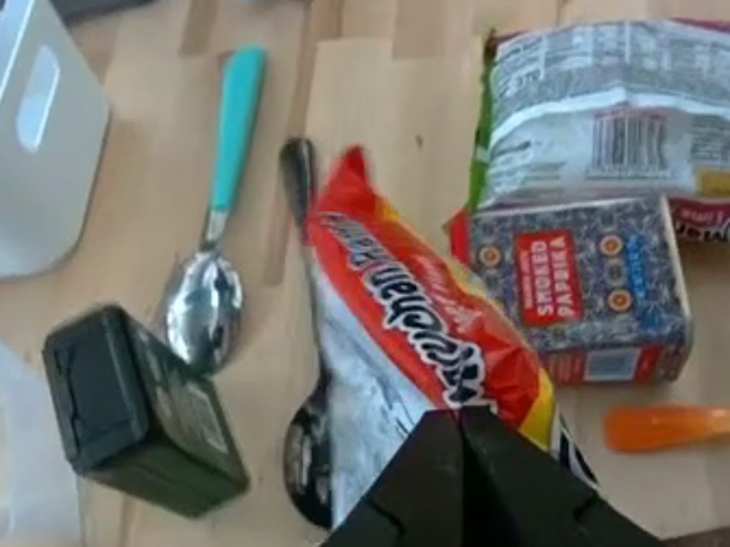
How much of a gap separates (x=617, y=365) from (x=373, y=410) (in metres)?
0.156

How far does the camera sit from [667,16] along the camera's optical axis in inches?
14.30

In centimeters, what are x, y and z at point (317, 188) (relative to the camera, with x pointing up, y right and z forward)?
(4.2, -2.4, 36.0)

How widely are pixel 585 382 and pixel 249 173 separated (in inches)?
7.97

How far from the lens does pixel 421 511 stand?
0.071 metres

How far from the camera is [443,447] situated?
0.290 feet

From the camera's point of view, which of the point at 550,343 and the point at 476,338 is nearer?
the point at 476,338

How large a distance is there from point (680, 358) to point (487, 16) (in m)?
0.228

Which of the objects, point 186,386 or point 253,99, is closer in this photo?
point 186,386

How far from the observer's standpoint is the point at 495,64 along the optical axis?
1.108ft

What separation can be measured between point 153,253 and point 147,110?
0.327 ft

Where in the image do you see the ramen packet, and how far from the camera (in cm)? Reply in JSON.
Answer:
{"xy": [417, 319], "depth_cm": 12.5}

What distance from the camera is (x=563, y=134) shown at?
286 mm

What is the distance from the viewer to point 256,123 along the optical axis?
0.390 meters

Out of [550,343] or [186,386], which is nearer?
[550,343]

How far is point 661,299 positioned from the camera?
243 mm

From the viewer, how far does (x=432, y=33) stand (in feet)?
1.291

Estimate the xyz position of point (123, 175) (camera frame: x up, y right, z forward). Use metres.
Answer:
(0.053, -0.132, 0.394)
